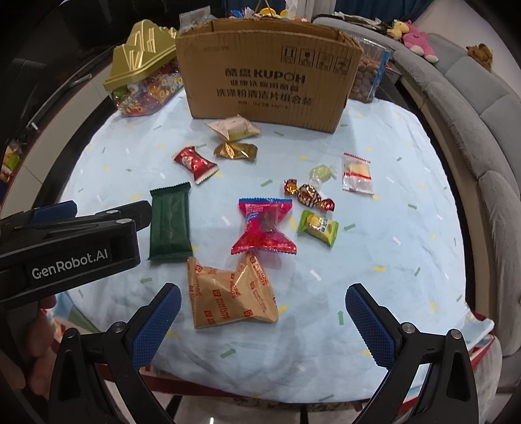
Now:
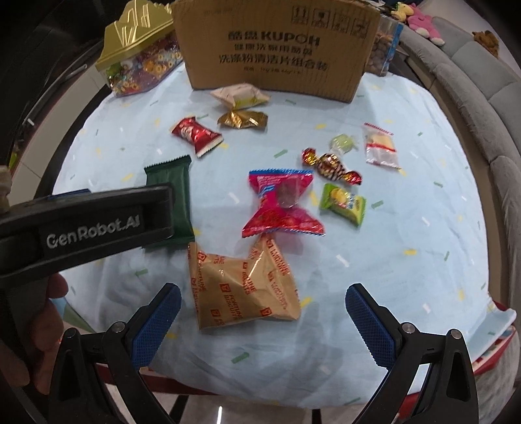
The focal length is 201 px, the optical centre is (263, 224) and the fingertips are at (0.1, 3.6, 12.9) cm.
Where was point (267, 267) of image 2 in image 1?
[250, 278]
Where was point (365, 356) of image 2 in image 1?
[337, 357]
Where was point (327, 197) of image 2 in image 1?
[304, 222]
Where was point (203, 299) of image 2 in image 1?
[199, 303]
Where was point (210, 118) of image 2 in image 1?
[207, 147]
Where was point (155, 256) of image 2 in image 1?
[159, 267]
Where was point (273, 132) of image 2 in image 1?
[261, 163]
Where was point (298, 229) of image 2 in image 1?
[275, 249]
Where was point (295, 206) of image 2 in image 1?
[274, 230]
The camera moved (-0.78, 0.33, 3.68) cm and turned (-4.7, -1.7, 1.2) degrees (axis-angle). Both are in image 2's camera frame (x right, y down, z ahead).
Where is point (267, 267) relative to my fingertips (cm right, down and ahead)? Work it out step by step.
Match in image 1: (250, 278)
Lens distortion: small
Corrected for the turn = (250, 278) rotated by (4.7, 1.7, -1.2) degrees = (257, 261)
Disparity in x = 257 - 267 = -10 px
Pixels from centre = 257 - 263 = -6 px
Depth = (focal length · move right - pixels from centre · move ahead) / disparity = (201 · (-0.78) - (-6) · 3.68) / (-10) = (-156.78 - (-22.08)) / (-10) = -134.7 / (-10) = 13.5 cm
Right of the camera = (x - centre x) · depth / focal length = (267 - 263) · 13.5 / 201 = 0.3 cm
Down from the camera = (y - centre y) · depth / focal length = (267 - 224) · 13.5 / 201 = 2.9 cm
From the fingertips = (right, down, depth) - fingertips = (0.3, 2.9, 13.5) - (0.1, 3.6, 12.9) = (0.2, -0.7, 0.6) cm
Is that point where the fingertips would close? maybe
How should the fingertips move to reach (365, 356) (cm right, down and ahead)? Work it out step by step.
Match in image 1: (337, 357)
Lens distortion: too large to triangulate
Estimated depth ≈ 12.9 cm
Right of the camera ≈ 8.8 cm
Down from the camera ≈ 11.4 cm
From the fingertips = (right, down, depth) - fingertips = (8.8, 11.4, 12.9) - (0.1, 3.6, 12.9) = (8.7, 7.8, 0.0) cm
Is that point where the fingertips would close? no
